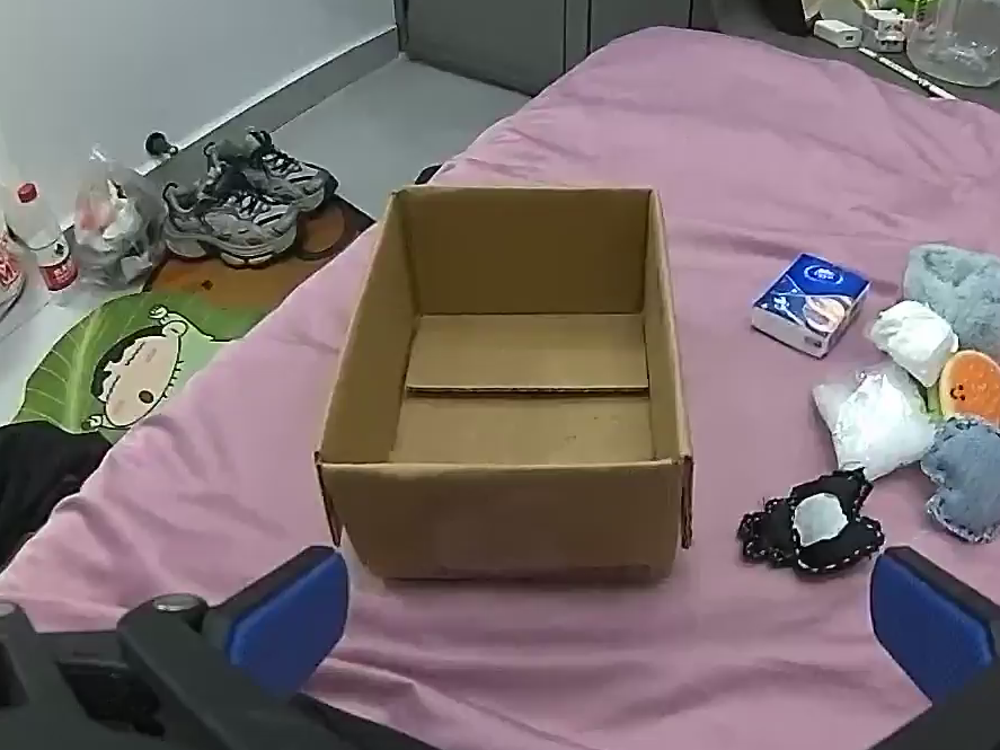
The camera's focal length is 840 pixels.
Is the blue tissue pack too wide for the jaws at an opening of 10 cm?
Answer:
No
To end up at the blue tissue pack, should the grey fluffy plush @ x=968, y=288 be nudged left or right?
Answer:
Left
Hey, the place where the blue tissue pack @ x=812, y=302 is: how would the cardboard box @ x=505, y=414 have to move to get there, in the camera's left/right, up/down and forward/back?
Answer:
18.3 cm to the right, 6.5 cm up, 4.6 cm forward
To bring the cardboard box @ x=505, y=414 over to the grey fluffy plush, does the robot need to move it down or up in the image?
Answer:
Up
